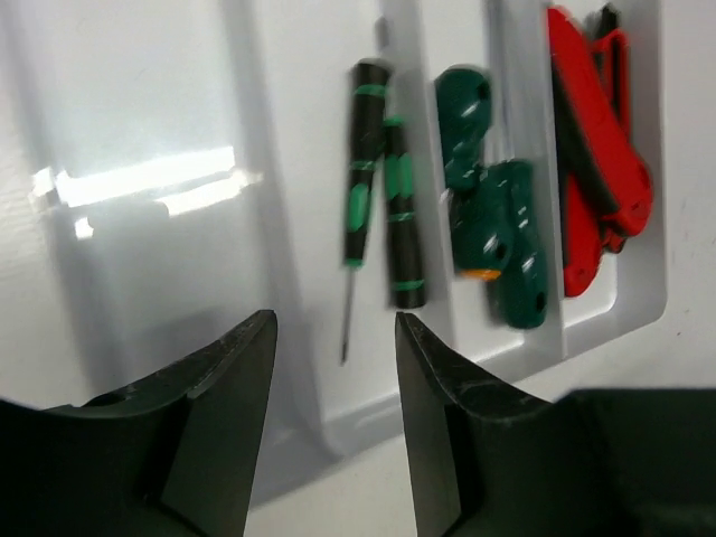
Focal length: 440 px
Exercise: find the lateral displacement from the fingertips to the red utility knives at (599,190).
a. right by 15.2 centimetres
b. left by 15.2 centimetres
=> a
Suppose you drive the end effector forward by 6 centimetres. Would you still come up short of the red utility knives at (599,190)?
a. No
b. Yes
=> b
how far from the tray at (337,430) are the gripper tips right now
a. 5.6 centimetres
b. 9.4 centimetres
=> b
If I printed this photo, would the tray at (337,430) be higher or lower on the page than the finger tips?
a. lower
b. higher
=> a
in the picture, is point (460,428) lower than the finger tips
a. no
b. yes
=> b
